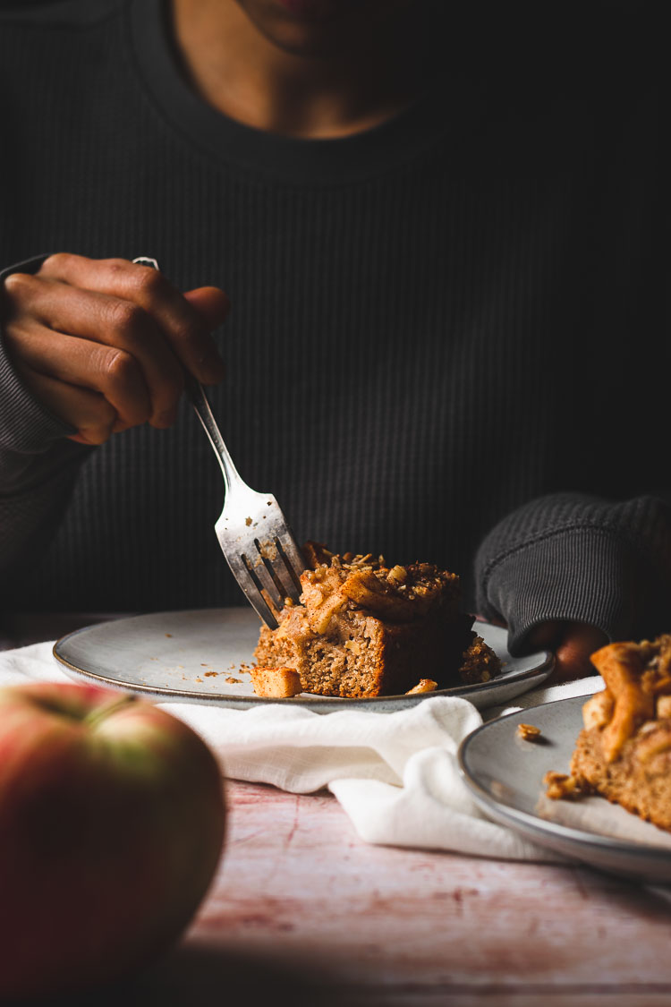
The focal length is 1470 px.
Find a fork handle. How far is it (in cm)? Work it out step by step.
Position in the image: (203, 408)
Edges: (143, 255), (232, 484)
Size in the image = sqrt((232 - 143)^2 + (484 - 255)^2) = 246 px
True size ≈ 10.9 cm
Depth = focal length * true size / size in the image = 1470 * 10.9 / 246 = 65.1 cm
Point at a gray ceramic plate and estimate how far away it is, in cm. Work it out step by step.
Position in the image: (226, 649)
Edges: (54, 649), (540, 681)
Size in the image = sqrt((540 - 54)^2 + (681 - 649)^2) = 487 px
True size ≈ 19.8 cm
Depth = focal length * true size / size in the image = 1470 * 19.8 / 487 = 59.8 cm
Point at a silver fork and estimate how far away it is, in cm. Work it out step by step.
Position in the image: (250, 524)
Edges: (142, 256), (275, 627)
Size in the image = sqrt((275 - 142)^2 + (627 - 256)^2) = 394 px
True size ≈ 16.6 cm
Depth = focal length * true size / size in the image = 1470 * 16.6 / 394 = 61.9 cm
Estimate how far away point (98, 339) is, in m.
0.639
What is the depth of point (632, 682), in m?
0.445
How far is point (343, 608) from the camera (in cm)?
56.7
